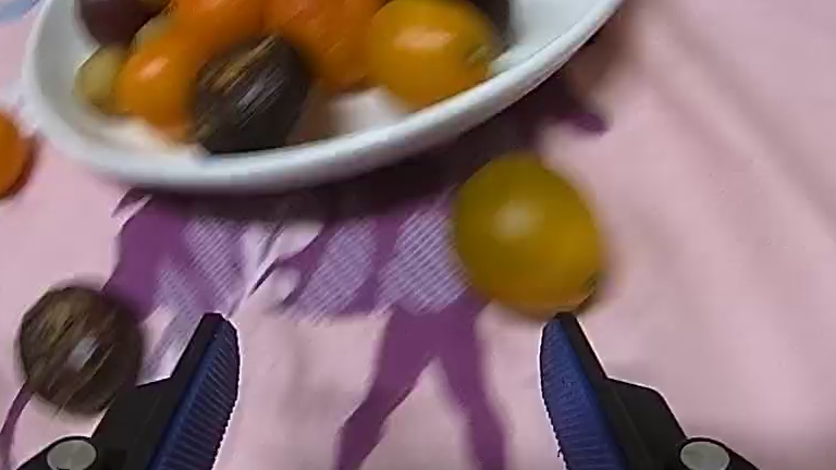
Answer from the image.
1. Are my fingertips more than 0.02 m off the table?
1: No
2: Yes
2
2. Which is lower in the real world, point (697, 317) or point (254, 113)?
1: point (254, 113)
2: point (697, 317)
2
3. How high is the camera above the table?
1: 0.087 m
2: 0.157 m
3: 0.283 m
2
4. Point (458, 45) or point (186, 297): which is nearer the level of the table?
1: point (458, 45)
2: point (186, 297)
2
